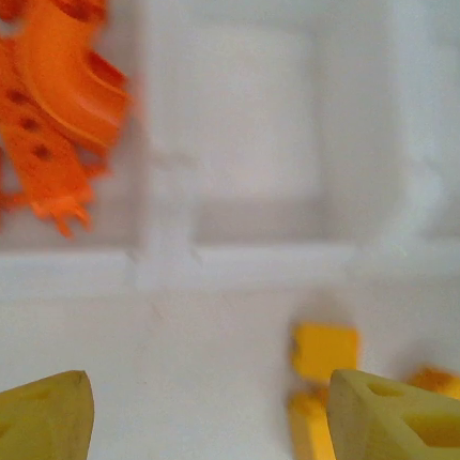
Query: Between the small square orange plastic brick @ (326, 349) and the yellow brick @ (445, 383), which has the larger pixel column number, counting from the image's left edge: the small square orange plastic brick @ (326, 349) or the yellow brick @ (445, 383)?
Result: the yellow brick
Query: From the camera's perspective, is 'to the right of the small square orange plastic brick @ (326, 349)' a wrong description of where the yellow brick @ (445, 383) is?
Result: no
